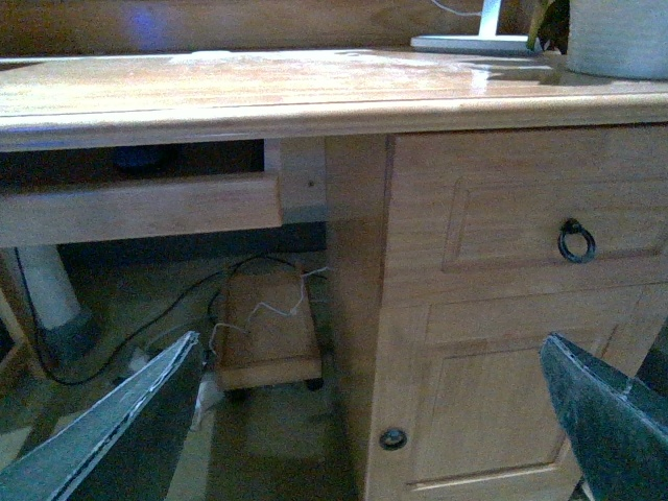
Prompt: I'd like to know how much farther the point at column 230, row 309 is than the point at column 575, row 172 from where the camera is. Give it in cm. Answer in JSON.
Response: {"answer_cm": 72.4}

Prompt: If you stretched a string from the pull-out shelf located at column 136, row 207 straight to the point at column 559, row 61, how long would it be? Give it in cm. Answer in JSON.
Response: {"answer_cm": 55.2}

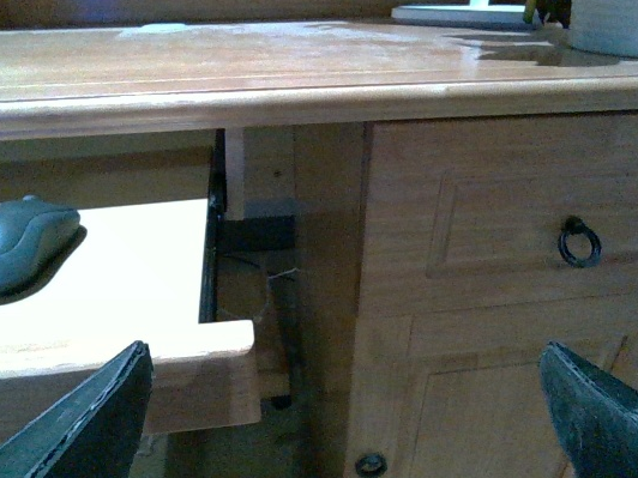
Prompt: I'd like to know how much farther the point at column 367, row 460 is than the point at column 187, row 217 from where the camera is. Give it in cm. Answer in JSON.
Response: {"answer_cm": 26.2}

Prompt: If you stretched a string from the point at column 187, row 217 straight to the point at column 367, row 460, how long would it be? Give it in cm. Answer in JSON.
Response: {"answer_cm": 42.0}

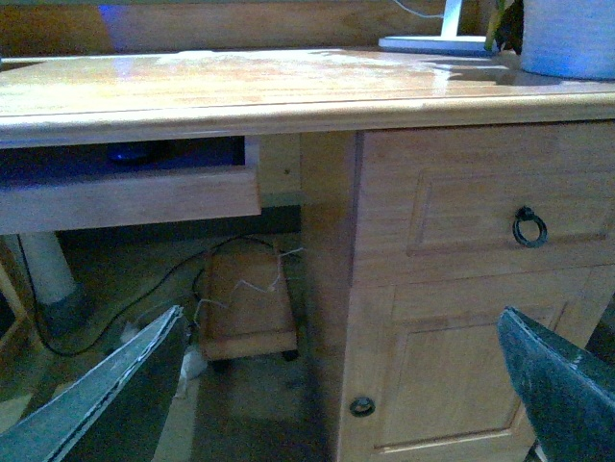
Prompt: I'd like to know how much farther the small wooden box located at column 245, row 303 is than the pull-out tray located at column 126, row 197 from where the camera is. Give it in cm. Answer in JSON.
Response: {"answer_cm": 71.0}

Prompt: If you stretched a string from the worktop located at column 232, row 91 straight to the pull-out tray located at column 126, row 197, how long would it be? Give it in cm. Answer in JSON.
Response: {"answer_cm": 14.6}

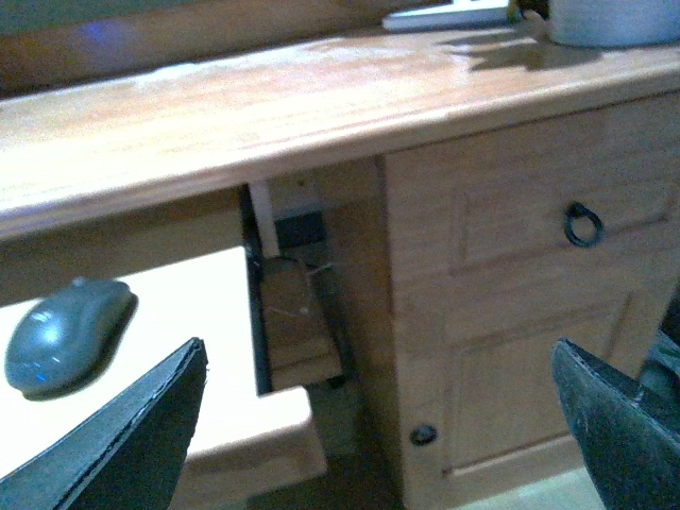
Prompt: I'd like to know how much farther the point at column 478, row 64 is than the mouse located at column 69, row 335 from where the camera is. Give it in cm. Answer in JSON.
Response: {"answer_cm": 18.2}

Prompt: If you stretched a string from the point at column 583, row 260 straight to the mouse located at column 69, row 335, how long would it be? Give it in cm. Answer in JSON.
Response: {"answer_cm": 48.7}

